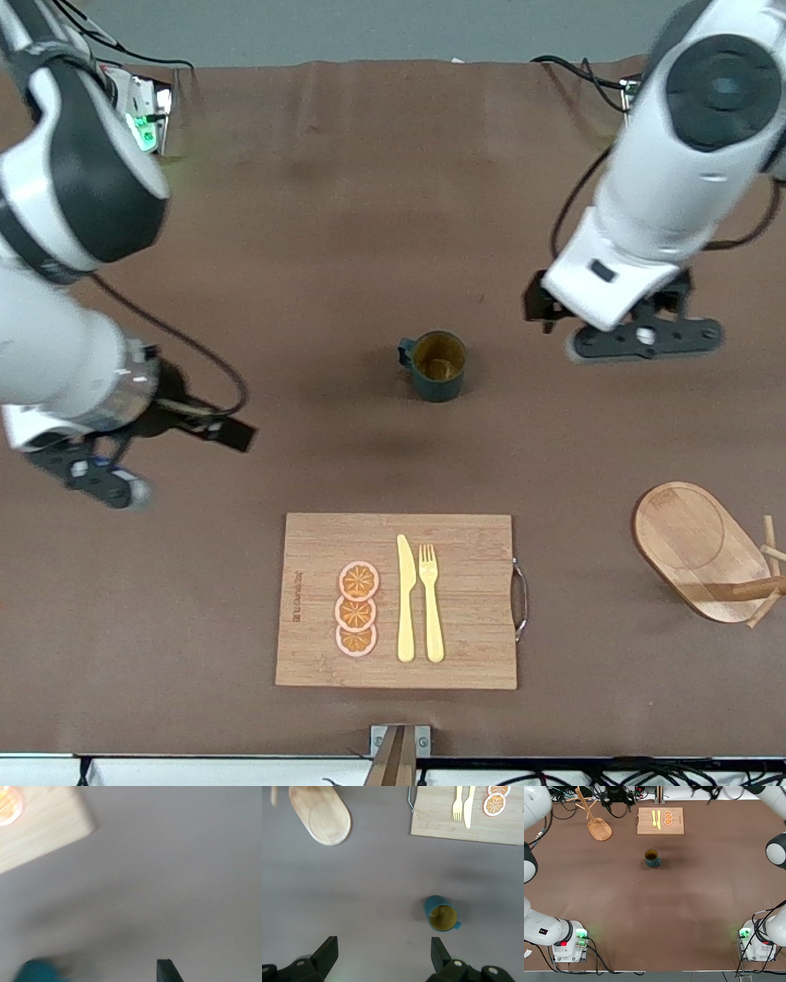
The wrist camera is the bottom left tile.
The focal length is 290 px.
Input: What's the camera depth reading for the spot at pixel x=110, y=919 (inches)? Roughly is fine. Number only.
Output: 20
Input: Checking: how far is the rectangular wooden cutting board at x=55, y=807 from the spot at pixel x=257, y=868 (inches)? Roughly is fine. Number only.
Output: 13
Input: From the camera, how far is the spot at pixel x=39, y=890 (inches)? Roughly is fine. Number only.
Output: 20
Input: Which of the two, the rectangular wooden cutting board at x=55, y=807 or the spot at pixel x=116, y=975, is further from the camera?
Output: spot at pixel x=116, y=975
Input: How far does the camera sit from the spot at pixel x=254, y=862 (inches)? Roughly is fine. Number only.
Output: 18
